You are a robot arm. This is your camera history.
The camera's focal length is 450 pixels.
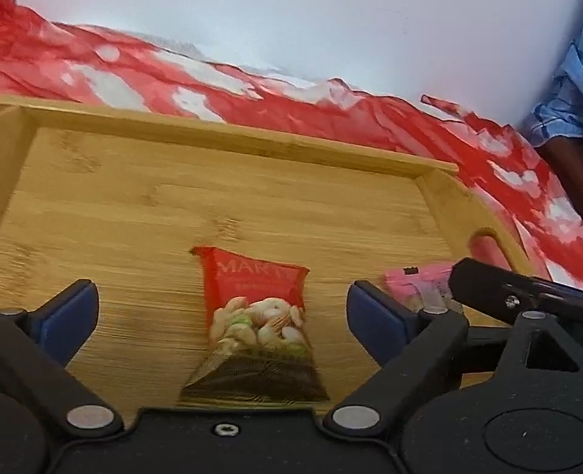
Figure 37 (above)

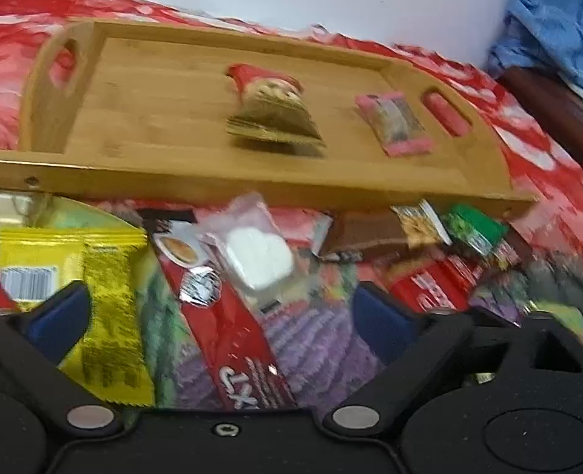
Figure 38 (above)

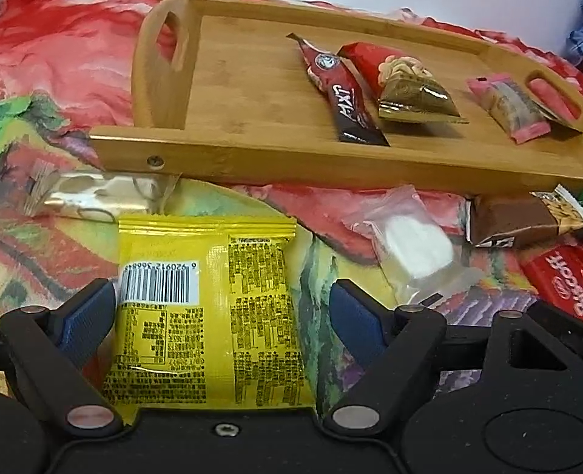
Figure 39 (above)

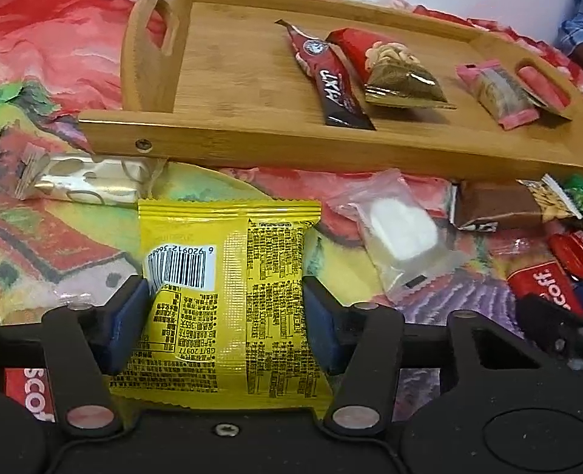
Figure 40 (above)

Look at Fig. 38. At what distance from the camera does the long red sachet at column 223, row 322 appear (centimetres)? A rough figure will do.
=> 20 centimeters.
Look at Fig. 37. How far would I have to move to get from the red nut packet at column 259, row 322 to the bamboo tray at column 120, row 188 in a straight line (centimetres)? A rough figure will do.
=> Straight line: 13 centimeters.
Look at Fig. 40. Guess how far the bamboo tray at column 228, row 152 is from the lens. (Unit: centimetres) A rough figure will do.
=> About 21 centimeters.
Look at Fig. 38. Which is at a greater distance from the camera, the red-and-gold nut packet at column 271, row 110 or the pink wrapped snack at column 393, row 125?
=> The pink wrapped snack.
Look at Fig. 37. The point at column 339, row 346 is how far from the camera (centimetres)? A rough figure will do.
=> Around 23 centimeters.
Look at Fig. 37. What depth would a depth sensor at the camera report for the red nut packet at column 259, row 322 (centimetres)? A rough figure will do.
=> It's roughly 19 centimeters from the lens.
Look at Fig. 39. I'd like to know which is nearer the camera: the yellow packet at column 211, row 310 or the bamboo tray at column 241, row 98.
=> I'd say the yellow packet.
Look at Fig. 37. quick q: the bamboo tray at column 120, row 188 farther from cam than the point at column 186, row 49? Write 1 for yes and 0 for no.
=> 0
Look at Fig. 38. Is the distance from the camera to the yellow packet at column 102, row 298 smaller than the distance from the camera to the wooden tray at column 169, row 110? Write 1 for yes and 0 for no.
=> 1
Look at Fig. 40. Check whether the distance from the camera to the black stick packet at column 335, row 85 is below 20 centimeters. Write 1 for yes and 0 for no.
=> 0
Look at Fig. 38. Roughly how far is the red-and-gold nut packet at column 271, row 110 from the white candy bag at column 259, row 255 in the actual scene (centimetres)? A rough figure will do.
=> About 11 centimeters.
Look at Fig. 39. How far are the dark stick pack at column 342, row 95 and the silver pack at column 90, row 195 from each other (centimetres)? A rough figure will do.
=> Estimated: 15 centimeters.
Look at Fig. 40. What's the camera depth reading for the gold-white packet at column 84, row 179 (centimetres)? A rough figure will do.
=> About 19 centimeters.
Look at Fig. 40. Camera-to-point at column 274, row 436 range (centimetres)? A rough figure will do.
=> That's 6 centimeters.
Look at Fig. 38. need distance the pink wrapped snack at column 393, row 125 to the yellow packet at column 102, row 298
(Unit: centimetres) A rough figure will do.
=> About 25 centimeters apart.
